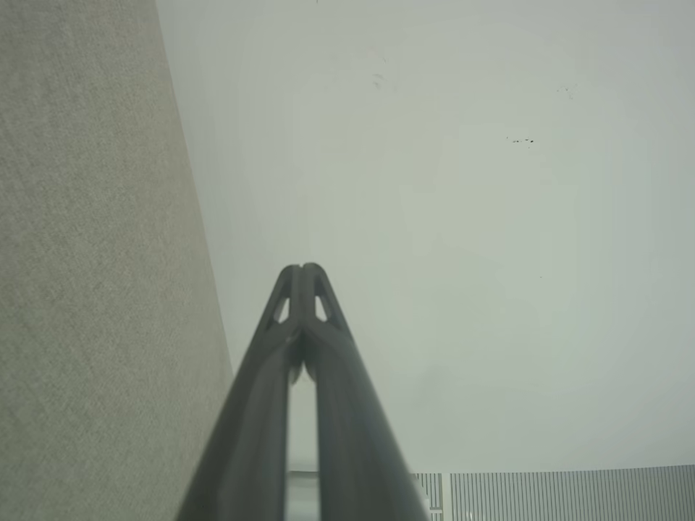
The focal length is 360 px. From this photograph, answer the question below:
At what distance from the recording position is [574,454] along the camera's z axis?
106.3 cm

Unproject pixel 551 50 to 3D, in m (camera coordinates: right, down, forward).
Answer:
(0.309, -0.320, 0.543)

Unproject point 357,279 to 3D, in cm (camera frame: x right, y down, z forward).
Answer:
(2.1, 4.1, 76.5)

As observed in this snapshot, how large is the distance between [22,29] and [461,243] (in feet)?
2.316

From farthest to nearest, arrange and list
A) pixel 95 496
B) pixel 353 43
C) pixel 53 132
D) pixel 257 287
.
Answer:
pixel 257 287 → pixel 353 43 → pixel 95 496 → pixel 53 132

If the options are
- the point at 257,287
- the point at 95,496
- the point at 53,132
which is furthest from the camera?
the point at 257,287

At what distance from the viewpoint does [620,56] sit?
55.4cm

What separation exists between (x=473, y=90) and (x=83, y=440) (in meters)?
0.635

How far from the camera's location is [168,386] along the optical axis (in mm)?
305

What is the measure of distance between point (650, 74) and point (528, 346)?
628 millimetres

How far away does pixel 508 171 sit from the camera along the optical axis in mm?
653

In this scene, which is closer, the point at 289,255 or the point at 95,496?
the point at 95,496

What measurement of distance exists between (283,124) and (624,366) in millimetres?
1044

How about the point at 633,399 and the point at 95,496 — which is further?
the point at 633,399

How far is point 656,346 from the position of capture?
0.934m

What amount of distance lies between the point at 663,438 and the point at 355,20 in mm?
1328

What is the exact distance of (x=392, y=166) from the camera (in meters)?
0.625

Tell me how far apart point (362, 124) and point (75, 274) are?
488 mm

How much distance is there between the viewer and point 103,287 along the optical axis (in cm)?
21.1

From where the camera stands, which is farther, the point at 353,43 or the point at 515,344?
the point at 515,344

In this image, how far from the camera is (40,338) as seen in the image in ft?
0.537

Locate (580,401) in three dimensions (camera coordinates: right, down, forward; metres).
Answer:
(0.614, 0.375, 0.980)

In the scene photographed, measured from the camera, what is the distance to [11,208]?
0.146m
